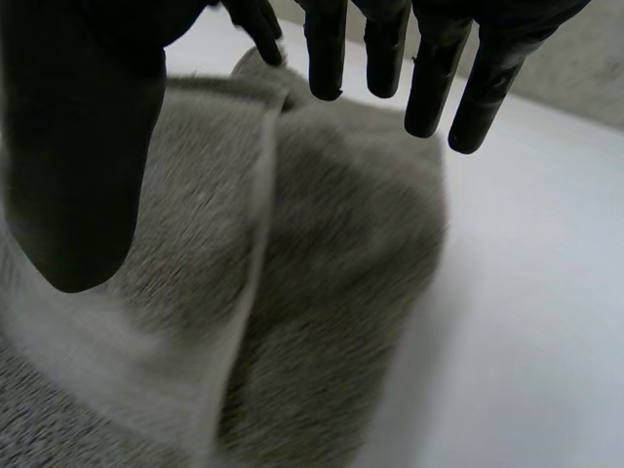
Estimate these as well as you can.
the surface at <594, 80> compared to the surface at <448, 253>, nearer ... surface at <448, 253>
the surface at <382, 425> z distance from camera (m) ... 0.297
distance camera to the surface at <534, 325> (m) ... 0.361
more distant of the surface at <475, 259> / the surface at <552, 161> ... surface at <552, 161>
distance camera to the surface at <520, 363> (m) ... 0.338
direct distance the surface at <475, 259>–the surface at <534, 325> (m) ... 0.082
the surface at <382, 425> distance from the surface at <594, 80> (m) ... 0.586
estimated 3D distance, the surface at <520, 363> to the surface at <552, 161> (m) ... 0.296
